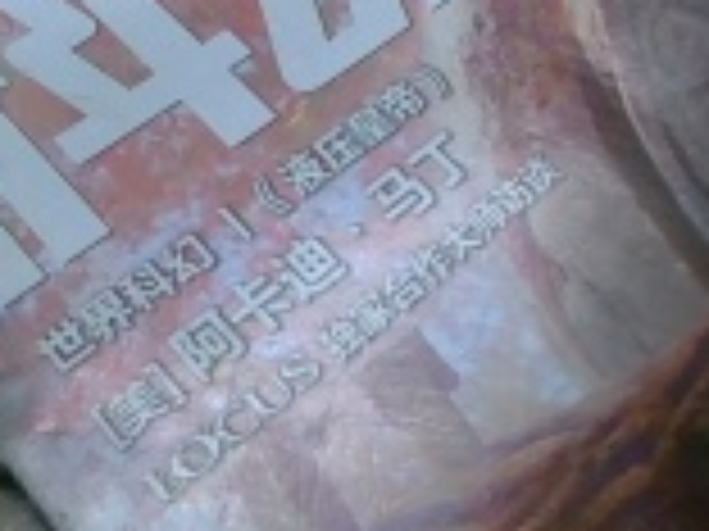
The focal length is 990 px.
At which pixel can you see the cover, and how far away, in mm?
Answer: [552, 179], 120 mm
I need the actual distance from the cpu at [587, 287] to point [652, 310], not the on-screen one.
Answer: not in frame
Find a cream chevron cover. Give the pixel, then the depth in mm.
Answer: not in this picture
